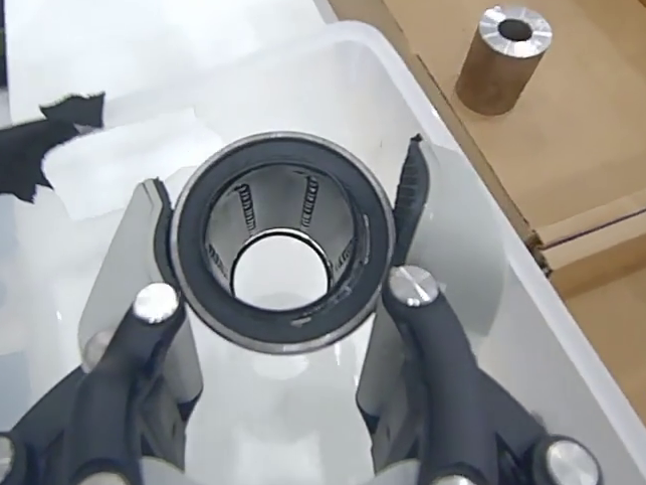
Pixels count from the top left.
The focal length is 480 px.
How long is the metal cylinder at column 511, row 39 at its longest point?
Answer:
6.1 cm
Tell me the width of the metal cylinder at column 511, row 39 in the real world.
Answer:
3.5 cm
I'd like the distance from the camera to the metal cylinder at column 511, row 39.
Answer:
25.9 cm
